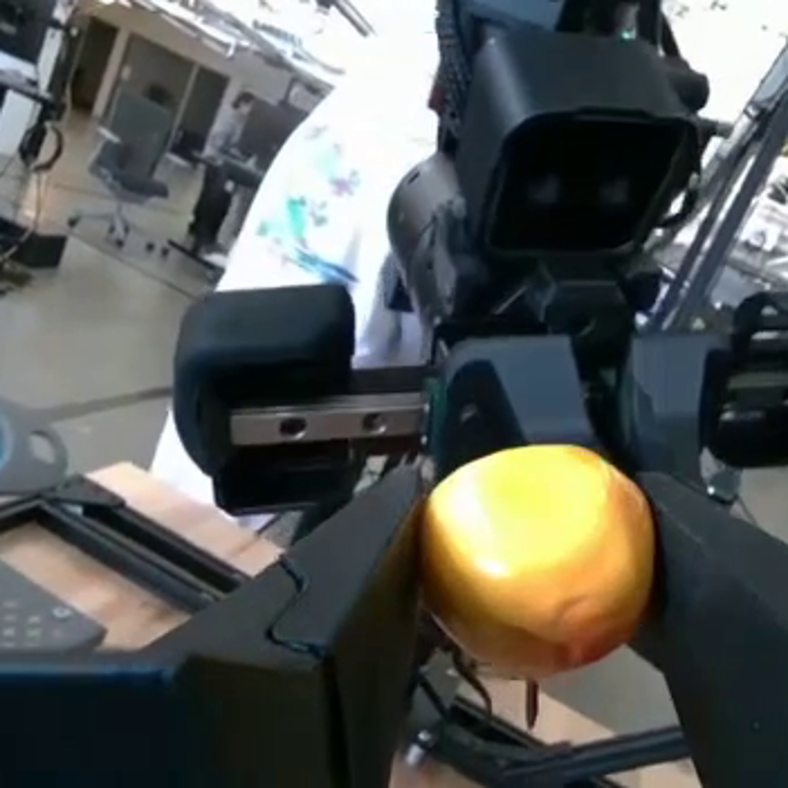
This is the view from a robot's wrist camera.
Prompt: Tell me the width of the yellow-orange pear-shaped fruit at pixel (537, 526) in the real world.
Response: 28 mm

